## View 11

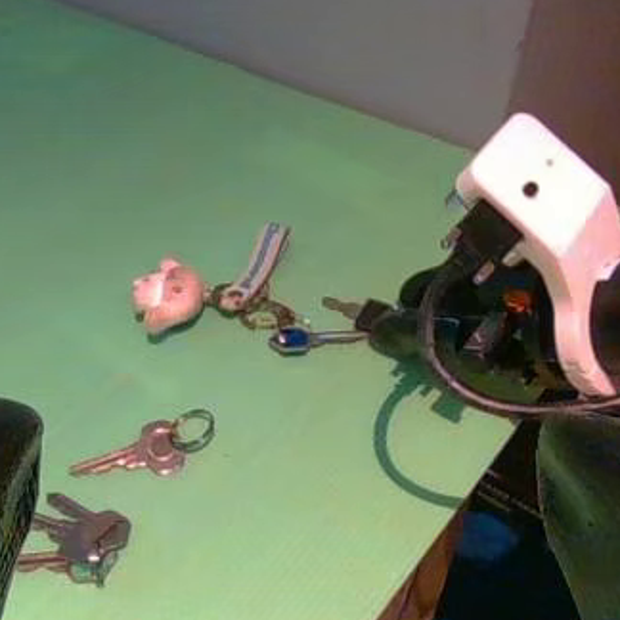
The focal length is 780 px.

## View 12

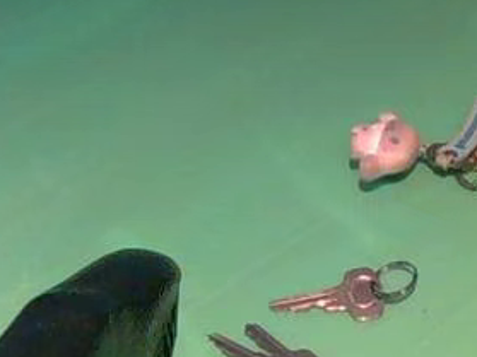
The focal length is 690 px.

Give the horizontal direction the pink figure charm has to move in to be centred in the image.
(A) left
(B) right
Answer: (A) left
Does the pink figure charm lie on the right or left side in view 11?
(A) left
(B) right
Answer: (A) left
